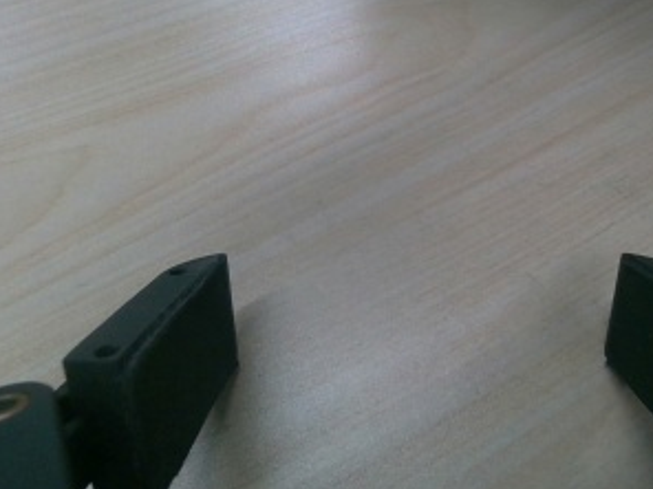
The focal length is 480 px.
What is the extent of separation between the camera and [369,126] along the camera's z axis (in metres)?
0.151

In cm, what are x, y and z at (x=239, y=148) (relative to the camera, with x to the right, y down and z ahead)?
(-2.6, -2.9, 15.0)

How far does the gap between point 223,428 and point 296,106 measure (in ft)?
0.325

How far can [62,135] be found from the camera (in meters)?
0.158

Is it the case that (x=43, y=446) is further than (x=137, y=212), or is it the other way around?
(x=137, y=212)

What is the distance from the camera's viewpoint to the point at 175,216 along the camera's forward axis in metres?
0.140

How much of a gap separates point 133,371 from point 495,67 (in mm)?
148

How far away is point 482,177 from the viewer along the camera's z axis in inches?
5.43

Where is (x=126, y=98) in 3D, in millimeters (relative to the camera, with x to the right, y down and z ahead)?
(-65, -48, 165)

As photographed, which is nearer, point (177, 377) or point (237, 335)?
point (177, 377)

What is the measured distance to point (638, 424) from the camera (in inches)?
4.01

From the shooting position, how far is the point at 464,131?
0.147 metres

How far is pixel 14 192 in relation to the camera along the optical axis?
0.148m

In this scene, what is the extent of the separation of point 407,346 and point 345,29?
4.70 inches

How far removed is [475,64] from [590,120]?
43mm

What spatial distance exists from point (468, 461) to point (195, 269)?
0.071m

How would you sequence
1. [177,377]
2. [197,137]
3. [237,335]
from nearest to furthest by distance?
[177,377] → [237,335] → [197,137]

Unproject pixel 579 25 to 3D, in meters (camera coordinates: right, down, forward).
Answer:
(0.093, -0.081, 0.167)

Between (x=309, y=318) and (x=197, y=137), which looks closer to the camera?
(x=309, y=318)

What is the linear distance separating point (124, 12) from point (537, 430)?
199 mm

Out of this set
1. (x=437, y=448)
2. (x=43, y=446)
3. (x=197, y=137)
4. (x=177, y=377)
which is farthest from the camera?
(x=197, y=137)

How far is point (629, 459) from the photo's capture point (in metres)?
0.099

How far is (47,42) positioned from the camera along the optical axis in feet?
0.597
